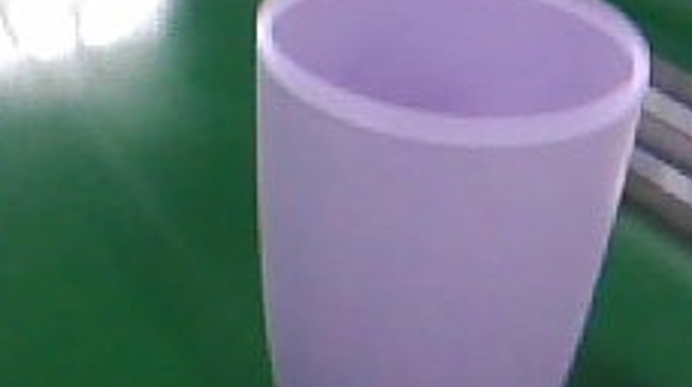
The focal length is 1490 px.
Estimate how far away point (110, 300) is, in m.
0.385
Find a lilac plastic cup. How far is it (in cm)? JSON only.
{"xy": [457, 173], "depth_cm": 26.1}
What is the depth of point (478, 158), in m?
0.259
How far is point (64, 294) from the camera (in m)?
0.386
